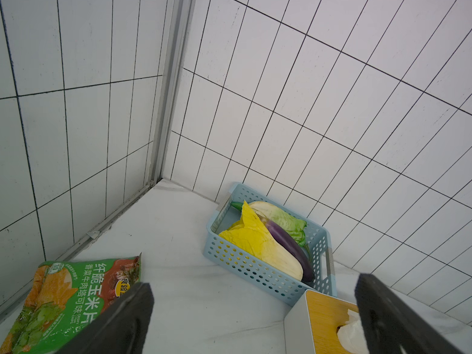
- in this photo, which way does the green snack bag at <76, 289> have to slide to end up at the tissue at <350, 333>: right or left?
A: left
B: right
- B: right
- In the camera frame, which vertical direction should the end effector take to reach the green snack bag at <76, 289>: down or up?
A: down
B: up
- A: down
- Will moving the gripper forward by 9 cm overshoot the tissue at <350, 333> at the fingertips?
A: No
B: Yes
- A: No
- down or up in the image to keep the gripper away from the tissue at <350, 333>?
A: down
B: up
- B: up
